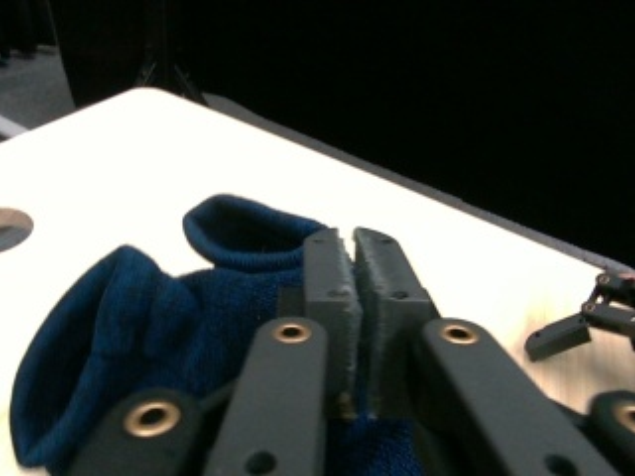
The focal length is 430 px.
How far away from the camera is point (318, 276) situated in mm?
92

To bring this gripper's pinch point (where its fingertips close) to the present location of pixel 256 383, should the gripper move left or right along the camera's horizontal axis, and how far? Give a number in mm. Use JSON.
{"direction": "left", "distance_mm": 17}

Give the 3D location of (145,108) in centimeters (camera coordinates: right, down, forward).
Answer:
(-17.7, -13.4, 43.7)

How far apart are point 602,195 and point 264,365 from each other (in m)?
1.269

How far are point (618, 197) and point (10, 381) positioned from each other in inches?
49.97

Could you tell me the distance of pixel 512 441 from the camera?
0.051 metres

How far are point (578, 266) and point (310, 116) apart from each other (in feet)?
3.516

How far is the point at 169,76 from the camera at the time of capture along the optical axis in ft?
4.588

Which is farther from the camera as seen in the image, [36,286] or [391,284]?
[36,286]

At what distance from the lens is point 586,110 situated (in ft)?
3.323

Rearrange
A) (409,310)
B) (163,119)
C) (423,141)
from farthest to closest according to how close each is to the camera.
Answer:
(423,141)
(163,119)
(409,310)

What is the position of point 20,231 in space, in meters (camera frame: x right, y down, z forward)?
(-0.206, -0.005, 0.292)

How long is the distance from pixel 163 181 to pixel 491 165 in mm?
1030

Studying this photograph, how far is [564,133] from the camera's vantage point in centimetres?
105.9

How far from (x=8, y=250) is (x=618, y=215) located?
1.278 m

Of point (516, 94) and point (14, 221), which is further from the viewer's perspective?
point (516, 94)

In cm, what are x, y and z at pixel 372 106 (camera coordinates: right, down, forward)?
(15.5, -37.9, 123.4)

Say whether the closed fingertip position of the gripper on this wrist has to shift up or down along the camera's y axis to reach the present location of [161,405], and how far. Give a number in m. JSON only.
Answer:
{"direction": "down", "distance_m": 0.017}

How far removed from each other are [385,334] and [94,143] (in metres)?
0.371

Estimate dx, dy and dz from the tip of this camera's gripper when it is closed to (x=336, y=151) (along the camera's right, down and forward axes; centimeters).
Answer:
(5.0, -27.9, 124.4)

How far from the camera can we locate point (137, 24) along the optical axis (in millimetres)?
1321

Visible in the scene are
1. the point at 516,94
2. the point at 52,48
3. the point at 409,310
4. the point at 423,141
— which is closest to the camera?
the point at 409,310

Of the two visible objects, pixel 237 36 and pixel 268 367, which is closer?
pixel 268 367

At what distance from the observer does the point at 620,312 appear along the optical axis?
0.857ft

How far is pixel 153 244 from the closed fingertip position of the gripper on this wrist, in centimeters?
22.2

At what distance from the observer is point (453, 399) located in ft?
0.202

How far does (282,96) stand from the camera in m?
1.349
